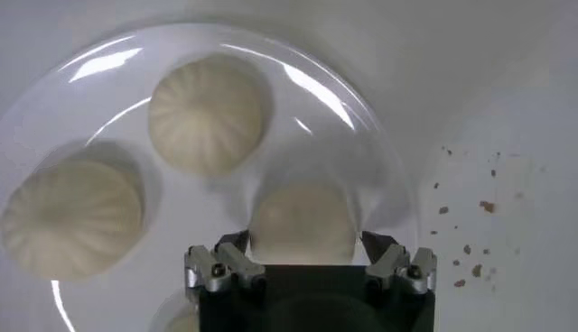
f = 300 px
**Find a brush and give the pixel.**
I don't see any brush in this image.

